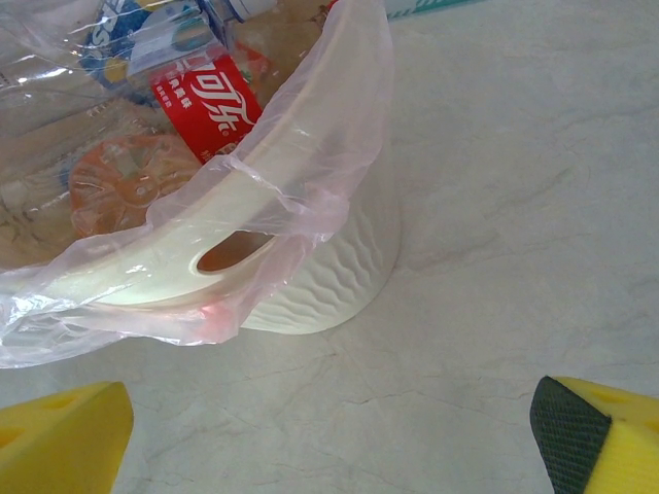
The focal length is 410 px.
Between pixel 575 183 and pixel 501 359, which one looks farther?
pixel 575 183

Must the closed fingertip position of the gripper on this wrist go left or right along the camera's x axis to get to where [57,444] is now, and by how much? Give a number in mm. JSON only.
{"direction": "left", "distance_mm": 48}

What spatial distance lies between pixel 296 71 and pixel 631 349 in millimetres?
364

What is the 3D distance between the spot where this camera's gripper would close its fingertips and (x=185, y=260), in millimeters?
91

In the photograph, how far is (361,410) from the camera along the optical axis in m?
0.383

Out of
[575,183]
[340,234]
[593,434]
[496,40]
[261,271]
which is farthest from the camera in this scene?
[496,40]

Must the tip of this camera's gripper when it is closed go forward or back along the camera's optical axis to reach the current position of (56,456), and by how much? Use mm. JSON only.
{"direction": "back", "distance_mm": 23}

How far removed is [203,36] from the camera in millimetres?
216

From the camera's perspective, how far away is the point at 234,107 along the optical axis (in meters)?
0.219

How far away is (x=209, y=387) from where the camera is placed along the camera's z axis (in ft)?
1.421

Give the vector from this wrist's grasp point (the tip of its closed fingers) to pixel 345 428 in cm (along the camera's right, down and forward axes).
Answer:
(1.8, 13.6, 28.8)

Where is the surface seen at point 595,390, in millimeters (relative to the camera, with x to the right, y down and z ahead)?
(55, 29, 81)

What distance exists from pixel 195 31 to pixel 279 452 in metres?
0.361

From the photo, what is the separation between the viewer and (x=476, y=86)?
1.513 feet

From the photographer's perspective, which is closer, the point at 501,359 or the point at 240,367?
the point at 501,359

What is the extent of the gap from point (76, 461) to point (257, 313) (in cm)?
19.0

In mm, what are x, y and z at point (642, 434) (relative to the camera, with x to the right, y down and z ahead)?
(50, 30, 64)

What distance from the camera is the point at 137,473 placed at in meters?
0.424

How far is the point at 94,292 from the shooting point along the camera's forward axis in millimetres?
143

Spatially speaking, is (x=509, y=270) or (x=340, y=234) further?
(x=509, y=270)

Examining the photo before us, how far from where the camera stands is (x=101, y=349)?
48.9 centimetres

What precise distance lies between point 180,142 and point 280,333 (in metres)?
0.275

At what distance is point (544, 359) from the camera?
0.353 metres

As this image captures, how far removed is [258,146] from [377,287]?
27.7 cm

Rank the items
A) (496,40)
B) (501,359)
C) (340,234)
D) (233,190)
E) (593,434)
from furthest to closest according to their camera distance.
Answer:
(496,40)
(501,359)
(340,234)
(233,190)
(593,434)

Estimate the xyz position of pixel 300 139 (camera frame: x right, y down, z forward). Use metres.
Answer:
(-0.008, -0.038, 0.139)

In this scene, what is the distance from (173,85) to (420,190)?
292 millimetres
